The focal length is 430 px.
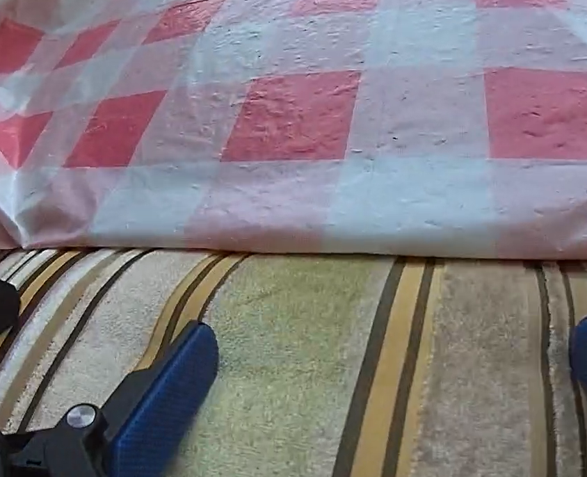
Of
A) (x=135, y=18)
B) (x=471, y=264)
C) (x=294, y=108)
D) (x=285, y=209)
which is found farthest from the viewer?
(x=135, y=18)

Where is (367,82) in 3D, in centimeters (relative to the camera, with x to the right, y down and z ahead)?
(3.2, -7.2, 18.6)

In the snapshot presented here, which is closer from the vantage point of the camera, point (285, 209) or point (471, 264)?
point (471, 264)

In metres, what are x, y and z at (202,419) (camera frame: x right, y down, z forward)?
(-0.026, 0.048, 0.107)

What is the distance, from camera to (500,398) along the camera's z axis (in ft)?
0.297

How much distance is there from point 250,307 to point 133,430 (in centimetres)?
6.2

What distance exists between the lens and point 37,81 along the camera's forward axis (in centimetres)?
31.8

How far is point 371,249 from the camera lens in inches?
5.61

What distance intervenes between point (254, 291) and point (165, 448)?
0.062 meters

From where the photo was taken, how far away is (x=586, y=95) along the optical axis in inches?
5.73

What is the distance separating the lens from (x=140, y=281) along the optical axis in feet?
0.507

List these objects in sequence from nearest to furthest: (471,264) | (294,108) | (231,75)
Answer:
(471,264), (294,108), (231,75)

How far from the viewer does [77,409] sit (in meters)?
0.077

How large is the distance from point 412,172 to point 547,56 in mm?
96

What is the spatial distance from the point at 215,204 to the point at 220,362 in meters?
0.073

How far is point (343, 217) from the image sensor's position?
151mm

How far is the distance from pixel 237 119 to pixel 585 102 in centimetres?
16.0

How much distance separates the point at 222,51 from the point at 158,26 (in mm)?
94

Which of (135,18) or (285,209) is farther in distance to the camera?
(135,18)

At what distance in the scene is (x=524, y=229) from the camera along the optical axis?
0.127 meters

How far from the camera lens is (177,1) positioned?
0.304 metres

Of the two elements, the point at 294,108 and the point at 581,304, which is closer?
the point at 581,304

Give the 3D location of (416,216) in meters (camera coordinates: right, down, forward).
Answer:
(0.042, -0.007, 0.143)
